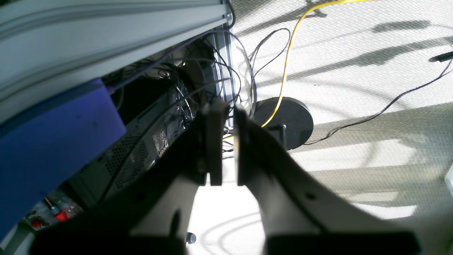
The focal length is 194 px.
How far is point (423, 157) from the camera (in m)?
0.684
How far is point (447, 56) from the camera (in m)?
0.508
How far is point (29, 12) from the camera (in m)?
0.112
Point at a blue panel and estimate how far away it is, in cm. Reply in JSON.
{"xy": [46, 141], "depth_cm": 11.0}
